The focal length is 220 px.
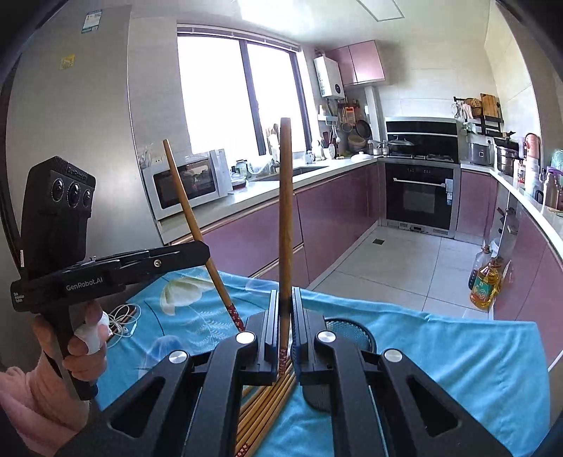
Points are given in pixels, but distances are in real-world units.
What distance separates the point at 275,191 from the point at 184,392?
107.0 centimetres

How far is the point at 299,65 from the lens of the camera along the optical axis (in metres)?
1.846

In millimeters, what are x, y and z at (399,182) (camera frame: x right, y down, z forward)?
(1230, -642, 1966)

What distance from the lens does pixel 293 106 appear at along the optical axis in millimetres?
2033

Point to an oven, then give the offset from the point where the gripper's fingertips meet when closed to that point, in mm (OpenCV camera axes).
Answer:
(420, 200), offset (1434, -479, 1758)

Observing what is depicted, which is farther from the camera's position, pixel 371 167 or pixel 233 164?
pixel 371 167

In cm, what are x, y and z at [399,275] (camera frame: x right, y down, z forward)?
(91.7, 25.1, 150.3)

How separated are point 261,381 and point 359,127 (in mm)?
2927

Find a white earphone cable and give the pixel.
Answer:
(123,322)

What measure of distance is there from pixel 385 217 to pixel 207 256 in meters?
2.456

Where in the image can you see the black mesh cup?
(348, 329)

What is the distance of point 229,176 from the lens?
110.2 centimetres

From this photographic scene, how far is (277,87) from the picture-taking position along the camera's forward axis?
1.802 metres

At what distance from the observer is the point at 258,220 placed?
1.030m

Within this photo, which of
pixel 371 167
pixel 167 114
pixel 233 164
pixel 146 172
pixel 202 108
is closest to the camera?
pixel 146 172

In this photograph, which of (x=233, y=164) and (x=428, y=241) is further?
(x=428, y=241)

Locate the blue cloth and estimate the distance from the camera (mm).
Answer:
(440,348), 237 mm

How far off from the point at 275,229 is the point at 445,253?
5.363ft

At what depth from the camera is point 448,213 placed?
169.8 centimetres

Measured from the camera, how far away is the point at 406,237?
6.565 feet

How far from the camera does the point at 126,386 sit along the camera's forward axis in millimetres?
243
